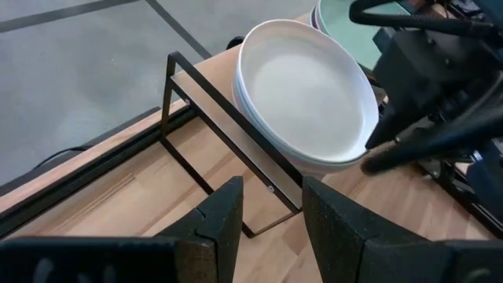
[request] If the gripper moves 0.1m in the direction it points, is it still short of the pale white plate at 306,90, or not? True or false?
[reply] true
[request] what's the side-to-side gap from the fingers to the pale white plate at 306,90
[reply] Estimate: 5.4cm right.
